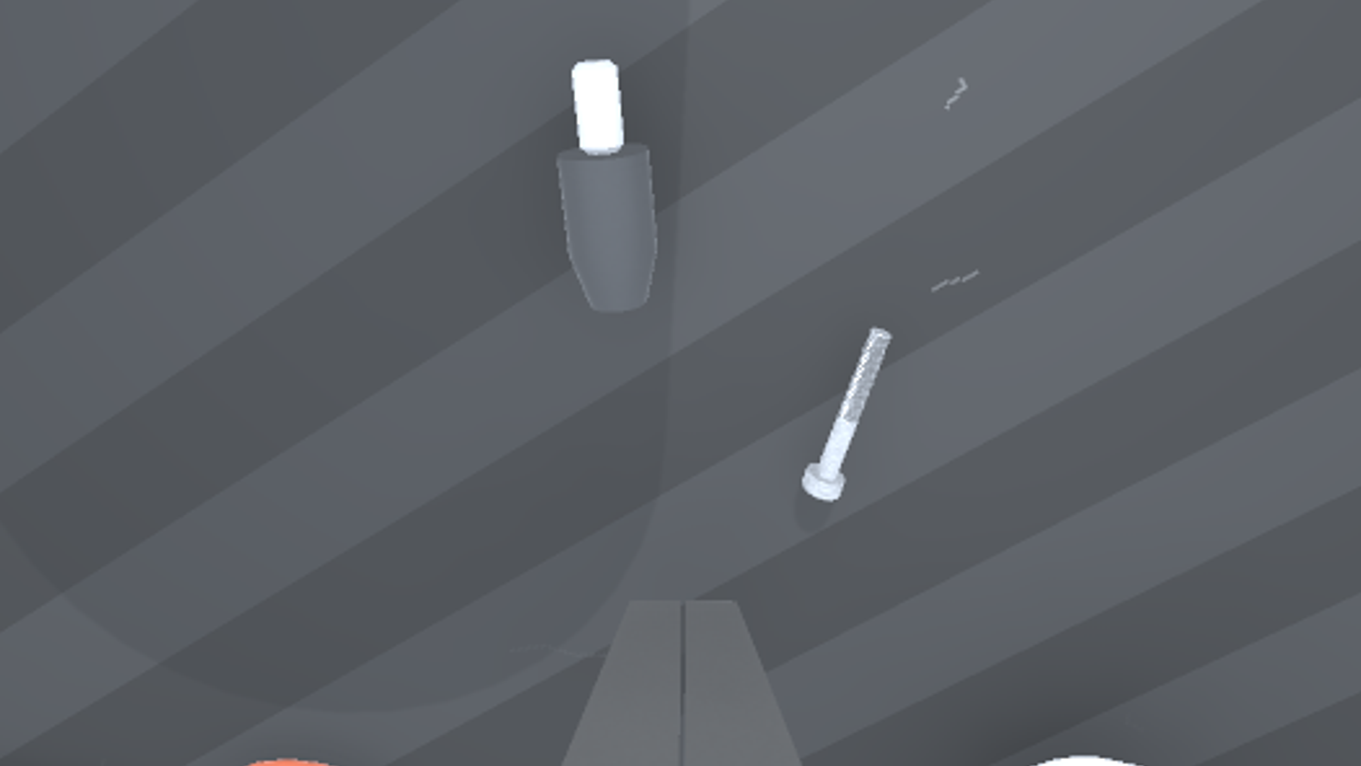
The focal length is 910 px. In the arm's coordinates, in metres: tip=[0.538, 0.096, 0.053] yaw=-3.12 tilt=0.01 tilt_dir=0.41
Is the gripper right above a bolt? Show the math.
Bolt: pixel (847, 420)
Spot straight below the gripper: (684, 572)
Offset right in the picture: about 0.023 m
Offset up in the picture: about 0.029 m
Picture right, in the arm's axes = (cos(yaw), sin(yaw)) = (cos(-3.12), sin(-3.12)) = (-1.000, -0.022)
Picture up, in the arm's axes = (-sin(yaw), cos(yaw)) = (0.022, -1.000)
Move = offset right * picture right + offset up * picture up = 0.023 * (-1.000, -0.022) + 0.029 * (0.022, -1.000) = (-0.022, -0.030) m
New position = tip + move = (0.538, 0.096) + (-0.022, -0.030) = (0.516, 0.066) m
Distance to move = sqrt((-0.022)^2 + (-0.030)^2) = 0.037 m
Lined up (within 0.02 m)? 0.037 >= 0.02, so no
